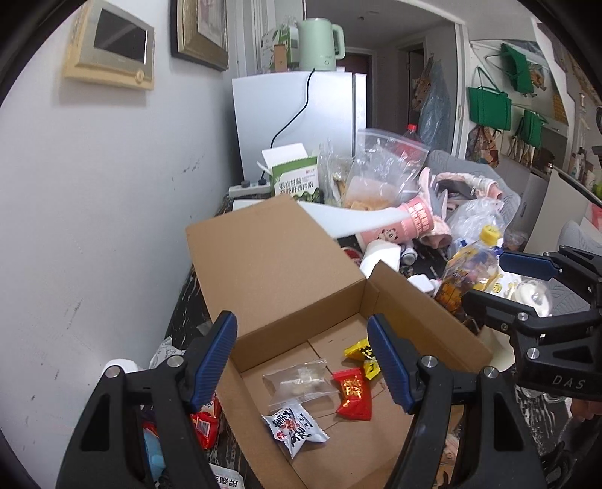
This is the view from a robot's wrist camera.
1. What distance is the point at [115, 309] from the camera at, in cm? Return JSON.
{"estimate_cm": 25.4}
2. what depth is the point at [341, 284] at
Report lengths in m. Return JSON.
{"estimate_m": 0.331}
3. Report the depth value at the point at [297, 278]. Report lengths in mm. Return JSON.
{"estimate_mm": 335}
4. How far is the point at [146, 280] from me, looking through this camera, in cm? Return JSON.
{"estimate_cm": 35.2}
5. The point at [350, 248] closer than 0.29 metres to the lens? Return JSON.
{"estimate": false}
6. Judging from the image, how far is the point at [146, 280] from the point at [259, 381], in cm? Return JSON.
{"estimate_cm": 26.4}
